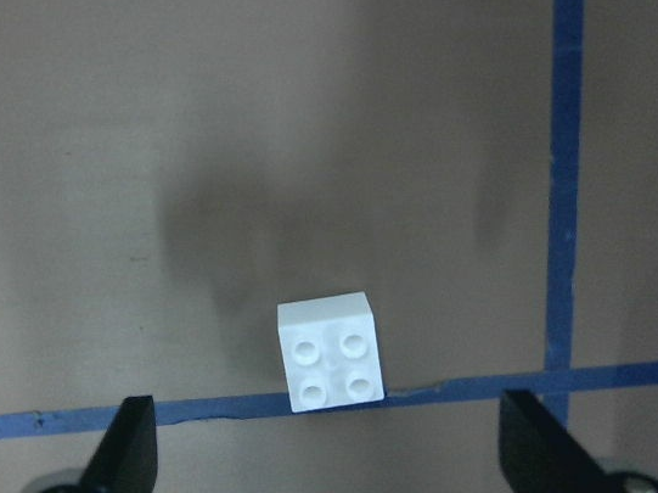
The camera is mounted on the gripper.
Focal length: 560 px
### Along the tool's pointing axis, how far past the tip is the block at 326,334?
about 3 centimeters

